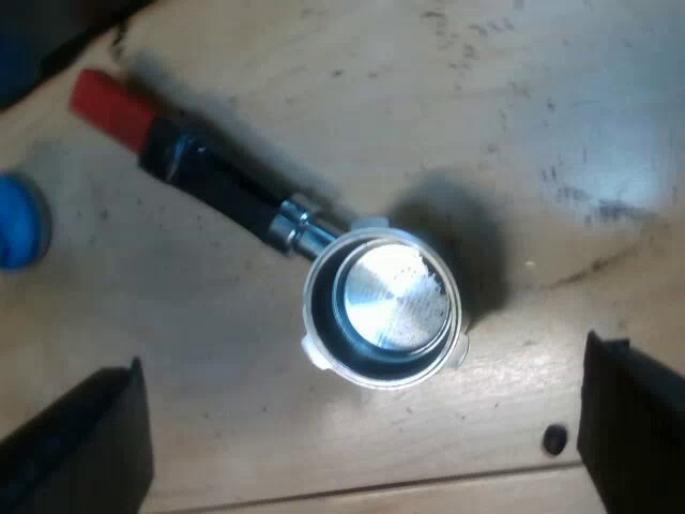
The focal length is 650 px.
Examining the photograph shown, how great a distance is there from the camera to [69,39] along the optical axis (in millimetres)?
305

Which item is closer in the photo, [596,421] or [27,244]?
[596,421]

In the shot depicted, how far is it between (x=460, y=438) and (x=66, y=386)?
22.6 cm

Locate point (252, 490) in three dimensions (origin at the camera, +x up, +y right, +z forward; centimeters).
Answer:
(-10.8, -4.9, 32.0)

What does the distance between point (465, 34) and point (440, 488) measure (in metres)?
0.18

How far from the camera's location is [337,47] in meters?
0.27

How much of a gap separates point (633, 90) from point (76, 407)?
0.21 metres

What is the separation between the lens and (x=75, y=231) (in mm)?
348

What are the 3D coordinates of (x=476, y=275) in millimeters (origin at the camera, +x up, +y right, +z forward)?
(-3, 49, 255)

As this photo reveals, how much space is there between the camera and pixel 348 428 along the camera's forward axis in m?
0.29

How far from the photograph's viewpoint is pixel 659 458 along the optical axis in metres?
0.09

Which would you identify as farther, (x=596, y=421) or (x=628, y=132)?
(x=628, y=132)

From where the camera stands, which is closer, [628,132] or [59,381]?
[628,132]

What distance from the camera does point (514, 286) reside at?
0.819 ft

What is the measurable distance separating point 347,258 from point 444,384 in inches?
2.65

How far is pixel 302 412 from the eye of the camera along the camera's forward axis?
0.984ft

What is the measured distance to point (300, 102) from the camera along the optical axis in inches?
11.04
